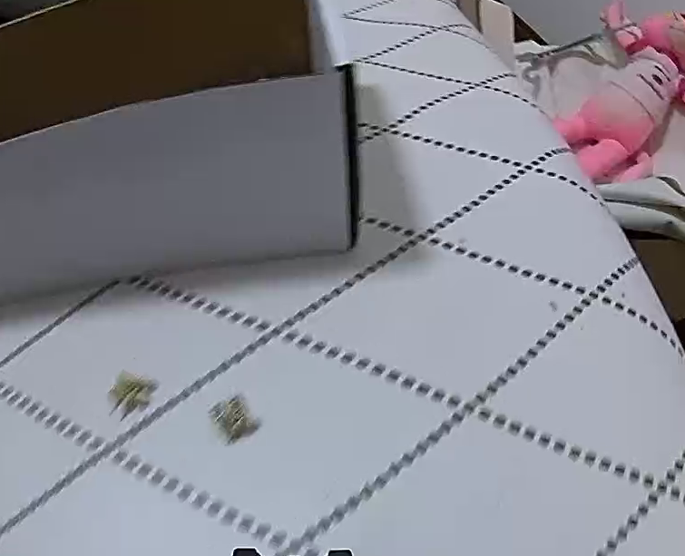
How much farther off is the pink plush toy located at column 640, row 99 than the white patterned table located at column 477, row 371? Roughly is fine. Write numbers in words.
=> Forty-seven centimetres
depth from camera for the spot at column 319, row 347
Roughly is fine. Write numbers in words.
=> Seventeen centimetres
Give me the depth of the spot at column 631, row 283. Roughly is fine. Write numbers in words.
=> Eighteen centimetres
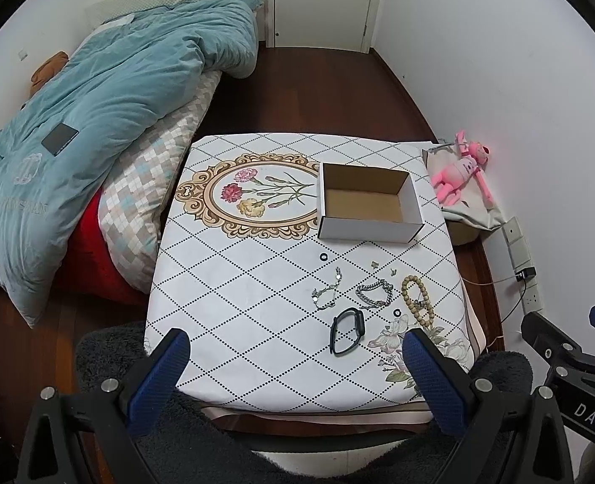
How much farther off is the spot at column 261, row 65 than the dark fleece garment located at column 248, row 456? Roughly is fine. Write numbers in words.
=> One hundred thirty-six centimetres
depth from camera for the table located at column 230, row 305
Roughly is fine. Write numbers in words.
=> Thirty-nine centimetres
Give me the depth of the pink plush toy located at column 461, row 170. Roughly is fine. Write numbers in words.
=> Eighty-three centimetres
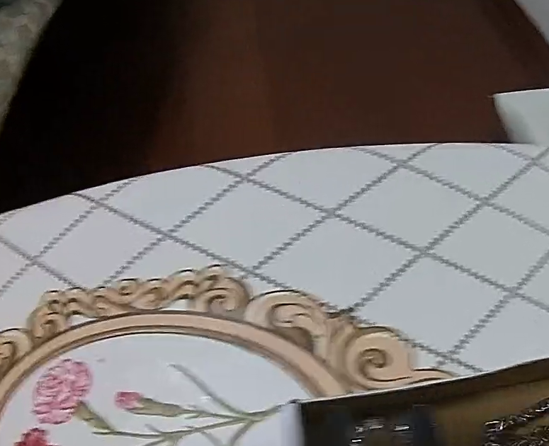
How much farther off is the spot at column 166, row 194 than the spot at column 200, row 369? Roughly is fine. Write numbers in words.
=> Six centimetres
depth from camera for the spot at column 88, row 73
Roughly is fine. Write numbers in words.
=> One hundred seven centimetres
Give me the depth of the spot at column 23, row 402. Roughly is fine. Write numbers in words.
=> Twenty-three centimetres
